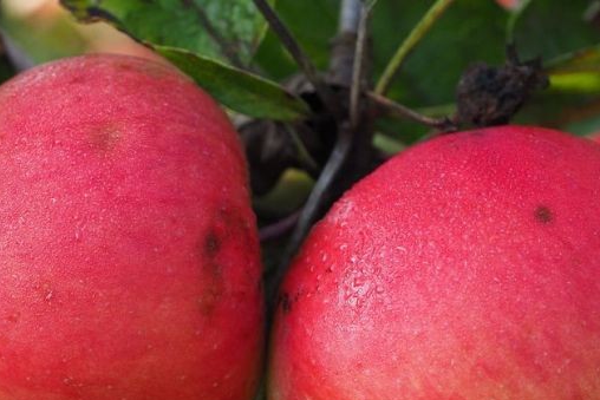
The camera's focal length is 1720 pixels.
From the twig @ x=312, y=207 to the ripe apple @ x=491, y=353 it is 1.8 inches.
The range from the camera to the ripe apple @ x=491, y=353 is 9.7 inches.
